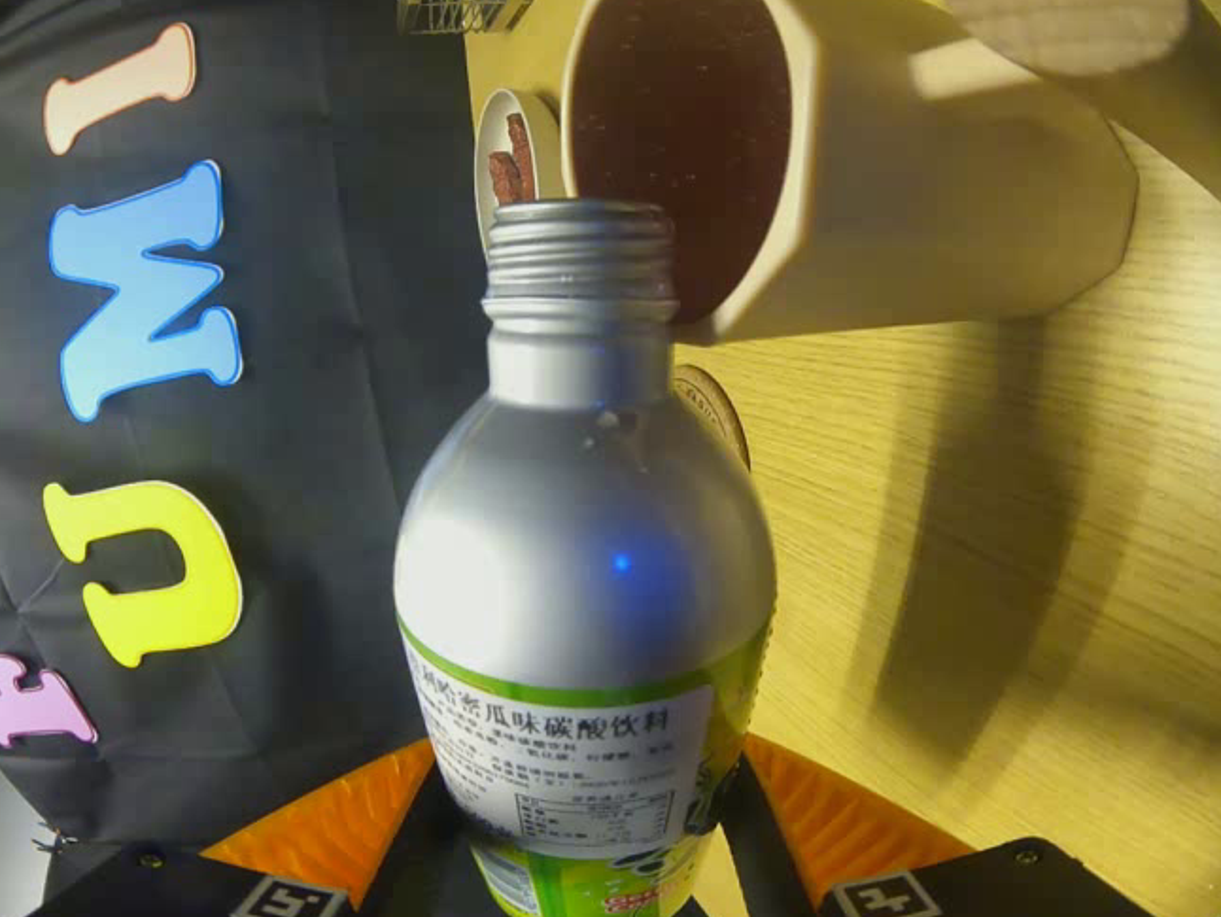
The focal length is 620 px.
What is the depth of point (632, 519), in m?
0.082
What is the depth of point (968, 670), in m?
0.192
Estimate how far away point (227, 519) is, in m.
0.724
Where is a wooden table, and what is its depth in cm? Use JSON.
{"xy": [1066, 551], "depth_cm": 14.7}
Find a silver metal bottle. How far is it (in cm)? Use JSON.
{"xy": [584, 551], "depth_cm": 8.0}
